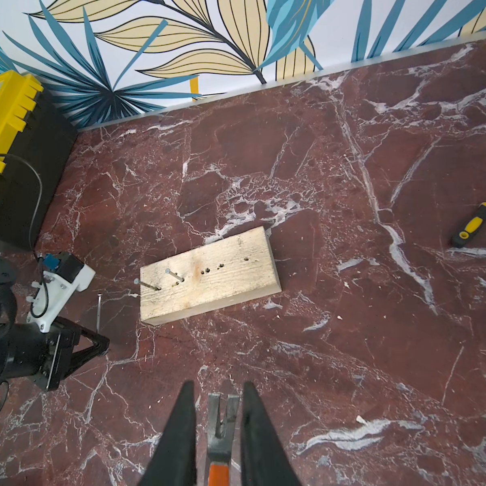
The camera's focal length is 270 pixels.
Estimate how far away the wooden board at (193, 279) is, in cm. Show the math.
Actual size ≈ 20.2 cm
Edges: (141, 294), (273, 258)
Size in pixels = √((273 − 141)² + (294 − 258)²) = 137 px
Distance from the camera = focal length × actual size ÷ size in pixels = 270 × 20.2 ÷ 137 = 39.8 cm
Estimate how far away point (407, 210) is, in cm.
35.8
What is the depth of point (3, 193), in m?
0.538
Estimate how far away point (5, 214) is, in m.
0.546
